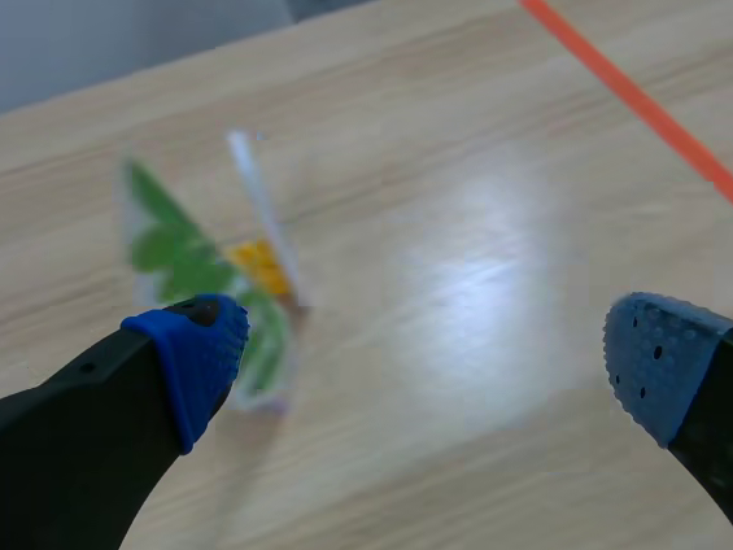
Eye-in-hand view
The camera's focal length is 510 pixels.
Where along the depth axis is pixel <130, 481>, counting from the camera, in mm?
86

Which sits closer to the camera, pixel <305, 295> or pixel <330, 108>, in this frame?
pixel <305, 295>

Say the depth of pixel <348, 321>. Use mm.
301

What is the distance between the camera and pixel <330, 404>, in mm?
275

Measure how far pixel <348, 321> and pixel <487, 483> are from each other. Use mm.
117

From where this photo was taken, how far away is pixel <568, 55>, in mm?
410

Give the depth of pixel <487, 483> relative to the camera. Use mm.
245

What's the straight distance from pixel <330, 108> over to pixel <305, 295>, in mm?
166

